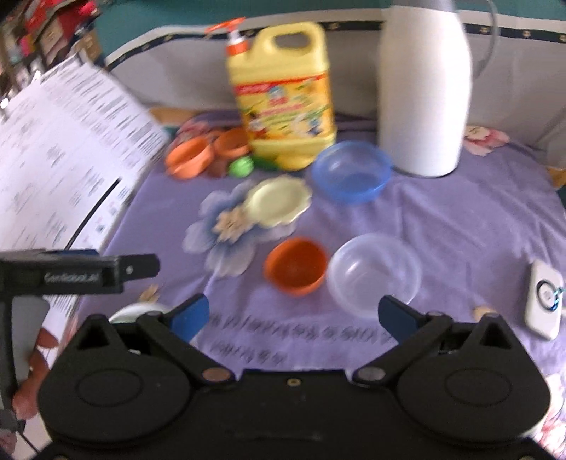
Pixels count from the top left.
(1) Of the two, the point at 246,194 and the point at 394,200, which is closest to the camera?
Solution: the point at 394,200
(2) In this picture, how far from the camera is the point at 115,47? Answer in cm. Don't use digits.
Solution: forty-five centimetres
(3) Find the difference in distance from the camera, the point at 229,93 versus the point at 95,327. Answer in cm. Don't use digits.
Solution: forty-one centimetres
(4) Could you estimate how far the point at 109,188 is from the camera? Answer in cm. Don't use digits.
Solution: forty-seven centimetres
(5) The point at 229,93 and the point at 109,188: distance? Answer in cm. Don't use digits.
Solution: thirty-three centimetres
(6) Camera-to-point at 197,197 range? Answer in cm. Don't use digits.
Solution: forty-three centimetres
